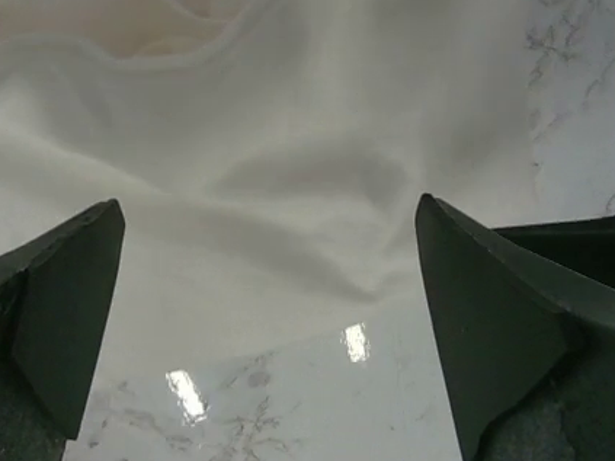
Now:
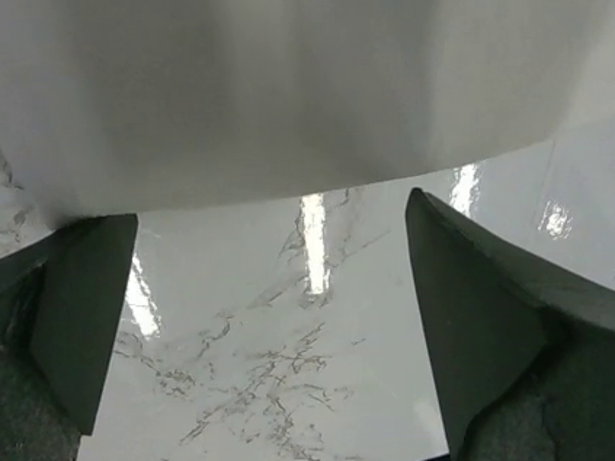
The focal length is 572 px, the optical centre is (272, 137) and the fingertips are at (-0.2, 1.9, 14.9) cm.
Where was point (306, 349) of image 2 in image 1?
[262, 414]
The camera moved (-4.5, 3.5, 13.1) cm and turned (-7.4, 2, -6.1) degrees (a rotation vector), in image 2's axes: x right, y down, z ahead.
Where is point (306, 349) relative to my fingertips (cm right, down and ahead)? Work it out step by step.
Same point in image 1: (262, 414)
Lens distortion: small
Without the rotation = (262, 414) rotated by (7.4, -2, 6.1) degrees = (219, 325)
Disparity in x = 219 - 306 = -87 px
Pixels from centre = 219 - 272 = -53 px
Depth = (focal length · move right - pixels from centre · move ahead) / disparity = (572 · (-4.5) - (-53) · 13.1) / (-87) = (-2574 - (-694.3)) / (-87) = -1879.7 / (-87) = 21.6 cm
Right of the camera = (x - centre x) · depth / focal length = (306 - 272) · 21.6 / 572 = 1.3 cm
Down from the camera = (y - centre y) · depth / focal length = (349 - 137) · 21.6 / 572 = 8.0 cm
Offset = (right, down, depth) - fingertips = (1.3, 8.0, 21.6) - (-0.2, 1.9, 14.9) = (1.5, 6.1, 6.7) cm
Between the fingers? no
